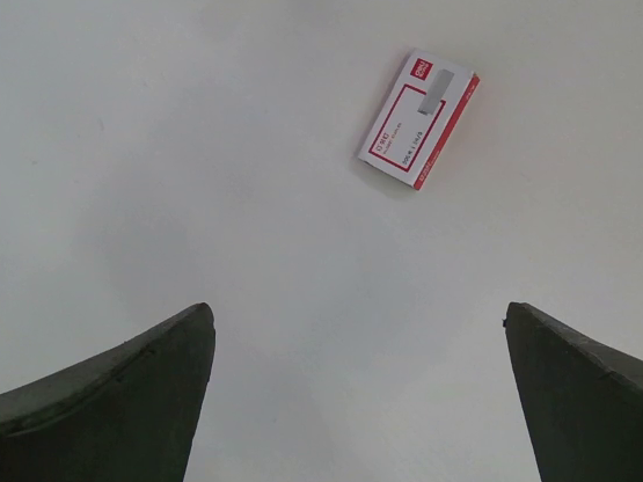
What is the distance between the camera and the spot at (x=490, y=172)?
A. 22.3 inches
B. 10.3 inches
B. 10.3 inches

Please compare the spot at (x=327, y=397) and the spot at (x=166, y=206) and say which is nearer to the camera.
A. the spot at (x=166, y=206)
B. the spot at (x=327, y=397)
B. the spot at (x=327, y=397)

How much distance separates the camera from the spot at (x=512, y=388)?
A. 9.8 inches
B. 2.4 inches
C. 4.8 inches
A. 9.8 inches

Compared with the spot at (x=110, y=313), is the spot at (x=585, y=96) farther from the camera?
A. No
B. Yes
A. No

What distance separates the spot at (x=425, y=287) from the camera?
A. 2.5 inches
B. 6.6 inches
C. 4.0 inches
D. 10.7 inches
D. 10.7 inches

